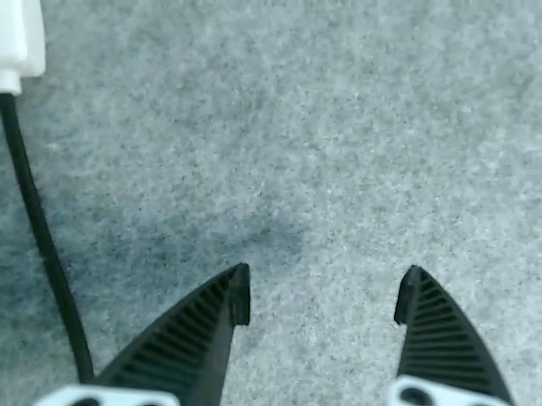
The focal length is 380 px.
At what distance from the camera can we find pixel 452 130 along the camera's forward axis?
0.562 feet

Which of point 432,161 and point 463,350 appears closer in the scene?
point 463,350

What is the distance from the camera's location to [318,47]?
0.165 metres

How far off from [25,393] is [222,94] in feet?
0.463

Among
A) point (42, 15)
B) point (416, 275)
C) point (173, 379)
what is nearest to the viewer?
point (173, 379)

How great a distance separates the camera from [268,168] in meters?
0.161

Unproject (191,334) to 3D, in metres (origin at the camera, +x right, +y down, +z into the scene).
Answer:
(-0.022, 0.031, 0.092)

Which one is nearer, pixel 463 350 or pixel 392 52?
pixel 463 350

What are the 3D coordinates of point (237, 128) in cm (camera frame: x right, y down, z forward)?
(-1.8, -3.1, 16.0)

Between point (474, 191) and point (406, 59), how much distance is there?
2.61 inches

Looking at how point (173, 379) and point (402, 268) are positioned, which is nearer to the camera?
point (173, 379)

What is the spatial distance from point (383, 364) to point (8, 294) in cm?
15.4

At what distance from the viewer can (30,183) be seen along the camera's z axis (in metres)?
0.147

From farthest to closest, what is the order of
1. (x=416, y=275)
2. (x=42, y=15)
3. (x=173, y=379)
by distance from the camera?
(x=42, y=15)
(x=416, y=275)
(x=173, y=379)

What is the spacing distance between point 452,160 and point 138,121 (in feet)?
0.446

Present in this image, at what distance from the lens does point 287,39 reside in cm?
16.3

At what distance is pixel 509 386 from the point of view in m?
0.170

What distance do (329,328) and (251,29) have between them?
13.1 centimetres

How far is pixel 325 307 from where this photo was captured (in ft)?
0.530

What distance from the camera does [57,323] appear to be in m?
0.149

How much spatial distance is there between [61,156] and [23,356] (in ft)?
0.258

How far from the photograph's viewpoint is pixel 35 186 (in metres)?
0.149

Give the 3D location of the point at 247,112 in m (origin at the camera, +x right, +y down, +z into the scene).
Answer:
(-0.014, -0.039, 0.160)
